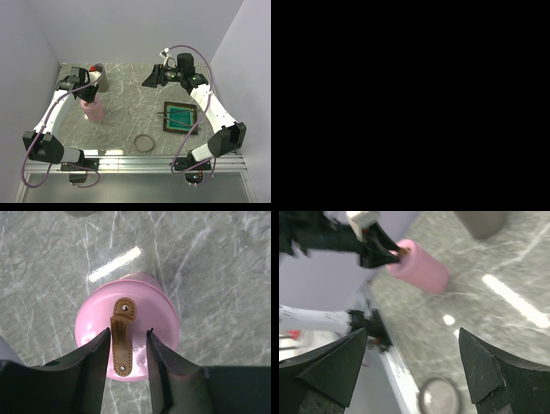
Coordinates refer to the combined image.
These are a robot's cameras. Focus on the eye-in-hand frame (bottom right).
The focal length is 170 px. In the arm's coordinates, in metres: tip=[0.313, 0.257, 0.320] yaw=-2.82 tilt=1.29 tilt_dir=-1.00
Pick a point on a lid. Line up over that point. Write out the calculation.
Lid: at (439, 397)
Spot straight below the gripper: (505, 352)
Offset right in the image ≈ -0.181 m
Offset up in the image ≈ -0.108 m
Image right, in the arm's axes = (cos(yaw), sin(yaw)) = (cos(-2.82), sin(-2.82)) = (-0.949, -0.316)
Image up, in the arm's axes = (-sin(yaw), cos(yaw)) = (0.316, -0.949)
Move = offset right × image right + offset up × image up = -0.181 × (-0.949, -0.316) + (-0.108) × (0.316, -0.949) = (0.138, 0.160) m
Goal = tip + move = (0.313, 0.257) + (0.138, 0.160) = (0.451, 0.417) m
Distance to move = √(0.138² + 0.160²) = 0.211 m
Lined up already (within 0.02 m)? 0.211 ≥ 0.02, so no
